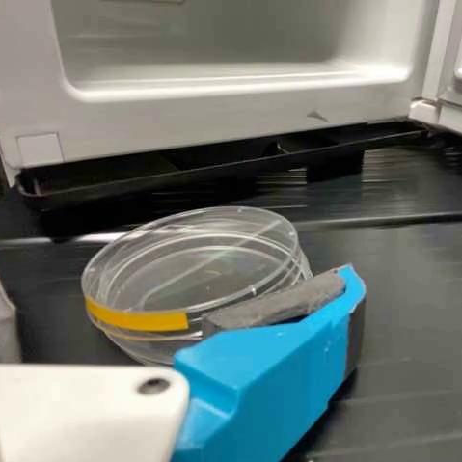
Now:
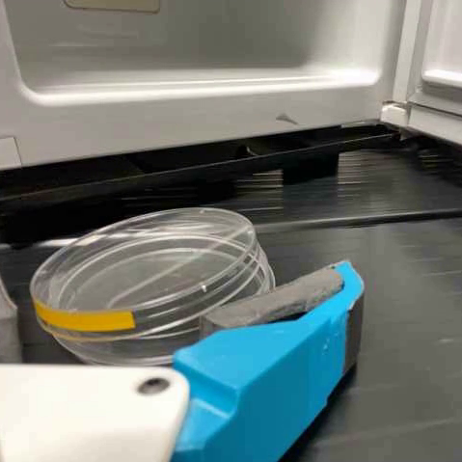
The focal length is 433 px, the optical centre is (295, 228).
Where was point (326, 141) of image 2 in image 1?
[354, 138]
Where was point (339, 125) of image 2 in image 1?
[366, 122]
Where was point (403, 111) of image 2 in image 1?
[433, 108]
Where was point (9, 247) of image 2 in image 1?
[50, 241]
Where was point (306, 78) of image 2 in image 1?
[335, 74]
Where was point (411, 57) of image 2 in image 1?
[443, 54]
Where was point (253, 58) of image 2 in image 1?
[280, 51]
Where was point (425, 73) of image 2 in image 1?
[459, 71]
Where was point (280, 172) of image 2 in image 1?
[307, 168]
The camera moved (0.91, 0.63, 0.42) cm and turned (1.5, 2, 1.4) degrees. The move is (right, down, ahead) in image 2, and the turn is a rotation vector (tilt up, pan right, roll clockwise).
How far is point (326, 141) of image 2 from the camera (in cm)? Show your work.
Same point in image 1: (354, 138)
Lens distortion: small
Without the rotation = (354, 138) rotated by (-1.5, -2, -1.4) degrees = (336, 149)
Parallax in x = 336 − 326 = 10 px
Pixels from centre = 336 − 295 = 41 px
Depth = (focal length × move right − pixels from centre × move ahead) ÷ parallax = (433 × 0.91 − 41 × 0.42) ÷ 10 = (394.03 − 17.22) ÷ 10 = 376.81 ÷ 10 = 37.7 cm
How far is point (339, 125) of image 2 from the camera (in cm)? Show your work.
Same point in image 1: (366, 122)
Lens distortion: small
Without the rotation = (366, 122) rotated by (-1.5, -2, -1.4) degrees = (348, 133)
Parallax in x = 348 − 339 = 9 px, too small to triangulate
Depth by eye ≈ 38.7 cm
